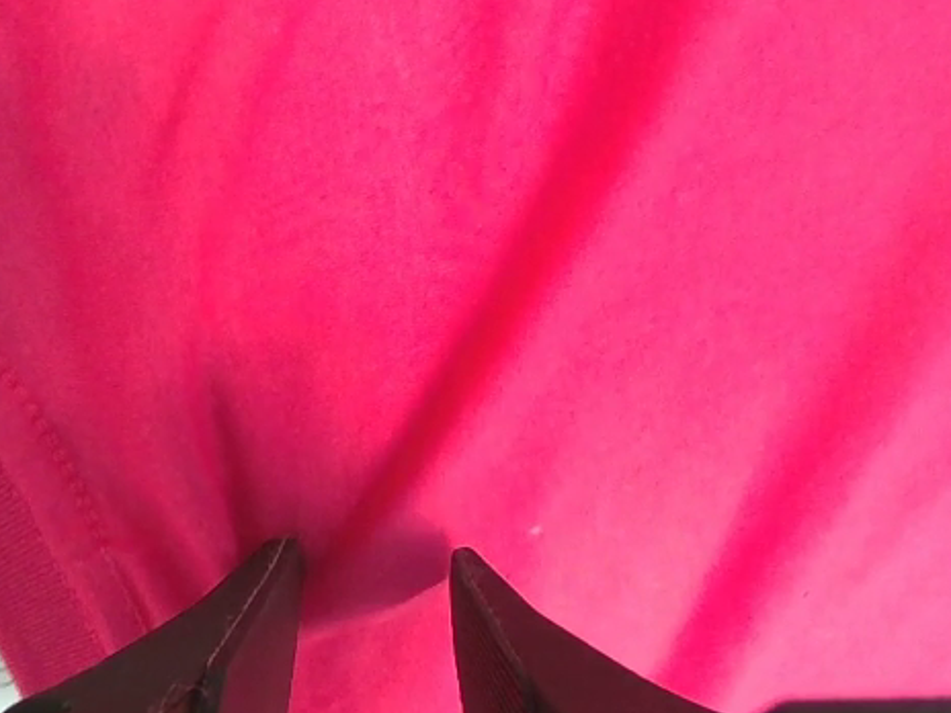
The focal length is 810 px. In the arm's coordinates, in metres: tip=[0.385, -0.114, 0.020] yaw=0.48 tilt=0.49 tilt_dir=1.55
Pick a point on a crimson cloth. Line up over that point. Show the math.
Crimson cloth: at (617, 277)
Spot straight below the gripper: (364, 552)
Offset right in the picture ≈ 0.045 m
Offset up in the picture ≈ 0.050 m
Picture right, in the arm's axes = (cos(yaw), sin(yaw)) = (cos(0.48), sin(0.48)) = (0.887, 0.462)
Picture up, in the arm's axes = (-sin(yaw), cos(yaw)) = (-0.462, 0.887)
Move = offset right × picture right + offset up × picture up = 0.045 × (0.887, 0.462) + 0.050 × (-0.462, 0.887) = (0.017, 0.065) m
Goal = tip + move = (0.385, -0.114) + (0.017, 0.065) = (0.402, -0.049) m
Distance to move = √(0.017² + 0.065²) = 0.067 m
Lined up already (within 0.02 m)? 0.067 ≥ 0.02, so no
